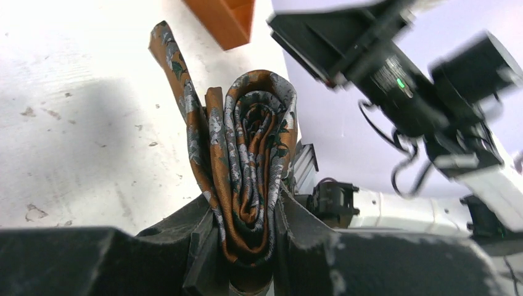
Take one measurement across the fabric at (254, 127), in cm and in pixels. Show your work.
Actual size ≈ 5.4 cm
Edge pixels: (189, 151), (295, 113)
Size in pixels = √((295 − 189)² + (151 − 113)²) = 113 px
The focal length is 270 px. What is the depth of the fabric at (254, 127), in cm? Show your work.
Depth = focal length × actual size / size in pixels = 270 × 5.4 / 113 = 12.9 cm
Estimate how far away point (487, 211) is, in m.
0.438
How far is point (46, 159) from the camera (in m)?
0.199
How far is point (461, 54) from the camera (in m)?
0.243
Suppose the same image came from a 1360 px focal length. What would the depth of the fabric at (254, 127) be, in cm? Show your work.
Depth = focal length × actual size / size in pixels = 1360 × 5.4 / 113 = 65.0 cm
